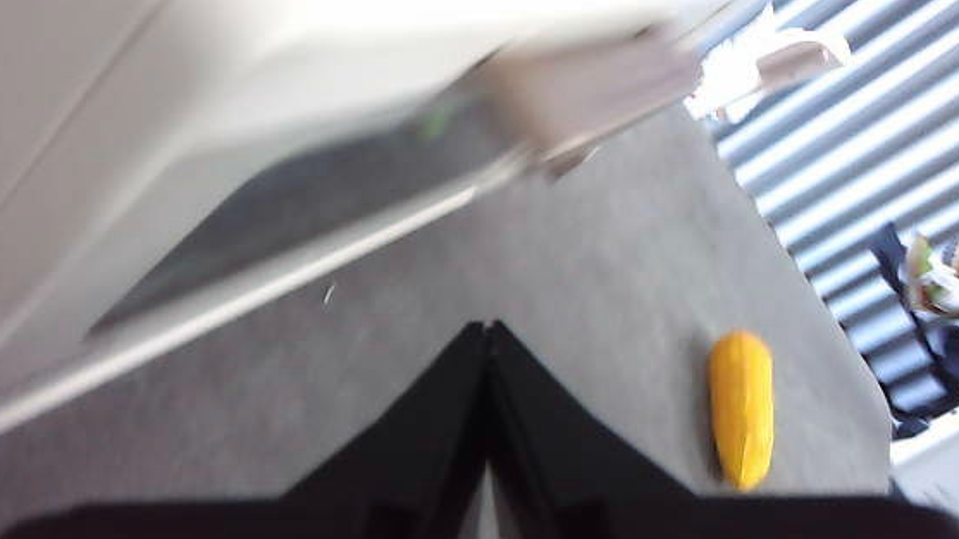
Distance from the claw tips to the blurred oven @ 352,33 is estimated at 2.2 inches.
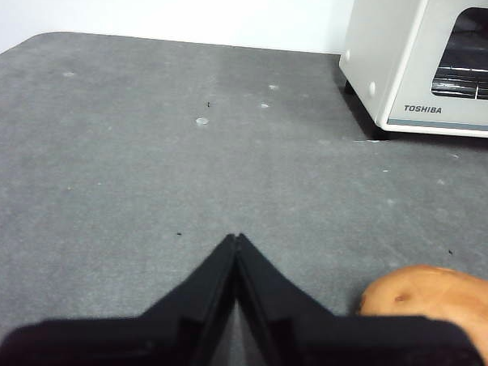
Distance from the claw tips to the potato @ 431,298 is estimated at 5.1 inches.
